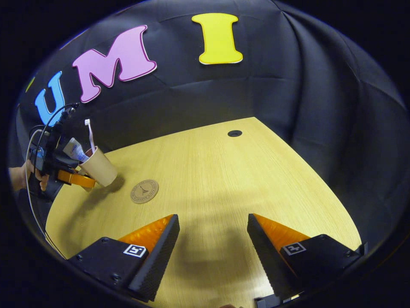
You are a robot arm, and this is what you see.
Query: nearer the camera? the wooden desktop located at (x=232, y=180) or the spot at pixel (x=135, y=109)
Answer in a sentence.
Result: Pretty sure it's the wooden desktop located at (x=232, y=180).
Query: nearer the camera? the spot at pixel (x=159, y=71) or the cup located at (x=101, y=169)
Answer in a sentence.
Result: Pretty sure it's the cup located at (x=101, y=169).
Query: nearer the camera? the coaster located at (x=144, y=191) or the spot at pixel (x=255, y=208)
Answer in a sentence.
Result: Pretty sure it's the spot at pixel (x=255, y=208).
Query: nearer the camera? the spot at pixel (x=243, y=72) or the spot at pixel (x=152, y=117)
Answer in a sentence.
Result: Pretty sure it's the spot at pixel (x=243, y=72).
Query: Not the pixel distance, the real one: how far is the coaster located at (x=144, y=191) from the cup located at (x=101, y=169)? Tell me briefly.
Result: roughly 13.1 cm
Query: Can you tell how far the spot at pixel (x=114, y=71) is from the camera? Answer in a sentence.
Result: It's 34.1 cm away.
